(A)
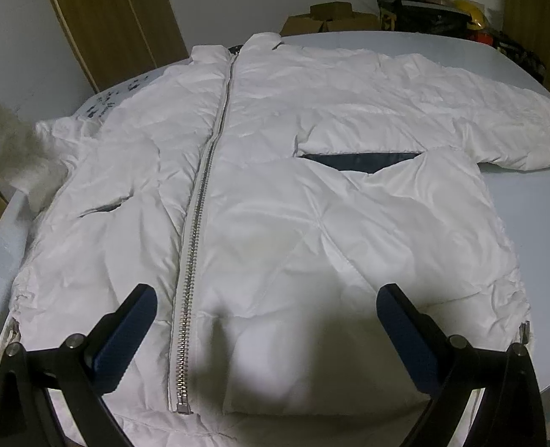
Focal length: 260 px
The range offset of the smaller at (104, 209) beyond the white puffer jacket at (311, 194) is 4.7 centimetres.
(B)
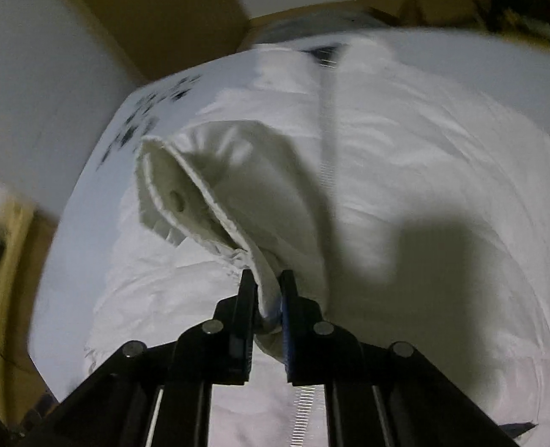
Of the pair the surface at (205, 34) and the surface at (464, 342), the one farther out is the surface at (205, 34).
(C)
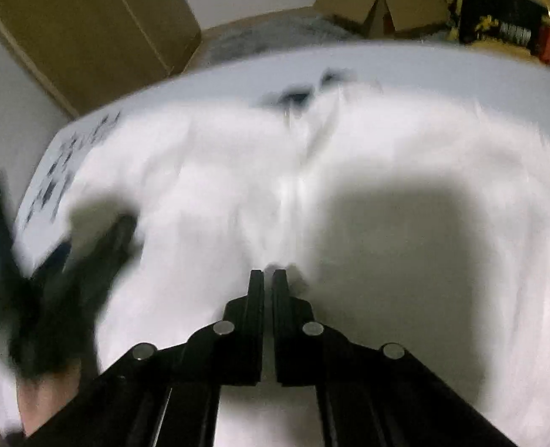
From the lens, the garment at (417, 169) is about 15.2 centimetres away.
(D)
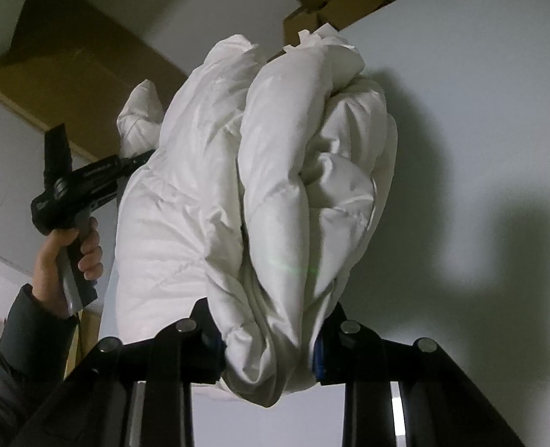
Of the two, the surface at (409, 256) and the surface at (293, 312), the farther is the surface at (409, 256).
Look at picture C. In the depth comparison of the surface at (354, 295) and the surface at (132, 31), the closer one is the surface at (354, 295).
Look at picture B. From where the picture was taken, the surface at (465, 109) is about 19.1 centimetres away.
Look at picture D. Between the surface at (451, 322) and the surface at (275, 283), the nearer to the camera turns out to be the surface at (275, 283).
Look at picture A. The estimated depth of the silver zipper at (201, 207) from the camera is 21.4 centimetres.
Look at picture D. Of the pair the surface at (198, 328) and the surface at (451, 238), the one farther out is the surface at (451, 238).
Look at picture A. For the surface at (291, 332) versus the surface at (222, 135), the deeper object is the surface at (222, 135).
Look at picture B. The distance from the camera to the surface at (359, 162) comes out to 20.5 centimetres.
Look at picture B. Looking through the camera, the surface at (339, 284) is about 17.5 centimetres away.
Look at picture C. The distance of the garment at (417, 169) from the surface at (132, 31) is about 114.9 centimetres.
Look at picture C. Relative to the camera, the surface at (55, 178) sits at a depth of 38.3 centimetres.
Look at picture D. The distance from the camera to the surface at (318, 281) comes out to 10.1 centimetres.
